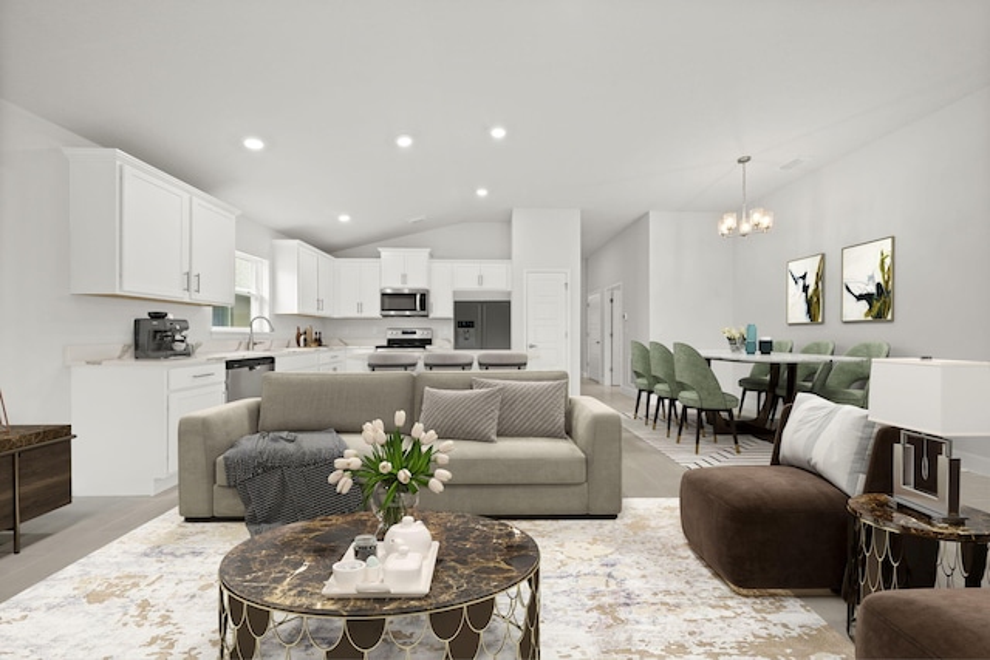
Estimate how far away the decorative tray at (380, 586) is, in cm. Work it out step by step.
Opposite edges: (325, 581), (432, 579)
Real size ≈ 28.5 cm
Apparent size = √((432 − 325)² + (581 − 579)²) = 107 px
Focal length ≈ 550 px
Distance = focal length × real size / apparent size = 550 × 28.5 / 107 = 146.5 cm
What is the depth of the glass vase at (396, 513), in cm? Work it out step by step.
Opposite edges: (381, 486), (381, 540)
Real size ≈ 17.3 cm
Apparent size = 540 − 486 = 54 px
Distance = focal length × real size / apparent size = 550 × 17.3 / 54 = 176.2 cm
